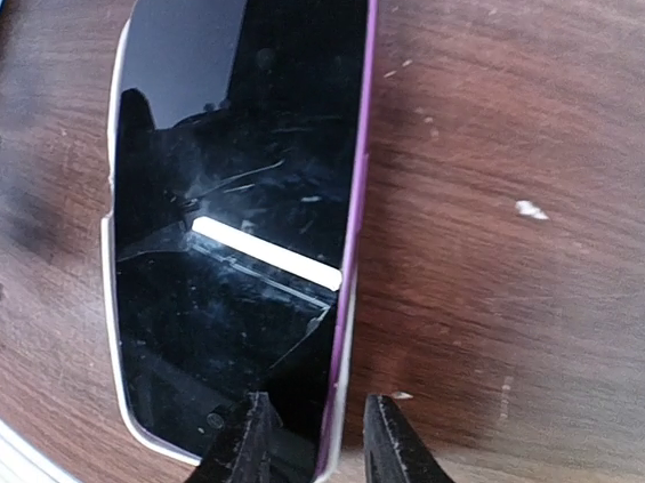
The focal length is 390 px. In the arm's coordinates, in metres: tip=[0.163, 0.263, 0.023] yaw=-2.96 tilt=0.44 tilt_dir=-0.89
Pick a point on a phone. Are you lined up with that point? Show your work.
Phone: at (243, 67)
Spot straight below the gripper: (319, 412)
Offset right in the image ≈ -0.015 m
Offset up in the image ≈ 0.089 m
Image right, in the arm's axes = (cos(yaw), sin(yaw)) = (cos(-2.96), sin(-2.96)) = (-0.984, -0.181)
Image up, in the arm's axes = (-sin(yaw), cos(yaw)) = (0.181, -0.984)
Move = offset right · image right + offset up · image up = -0.015 · (-0.984, -0.181) + 0.089 · (0.181, -0.984) = (0.031, -0.085) m
Goal = tip + move = (0.163, 0.263) + (0.031, -0.085) = (0.194, 0.178) m
Length of the move = √(0.031² + (-0.085)²) = 0.090 m
Lined up (within 0.02 m)? 0.090 ≥ 0.02, so no
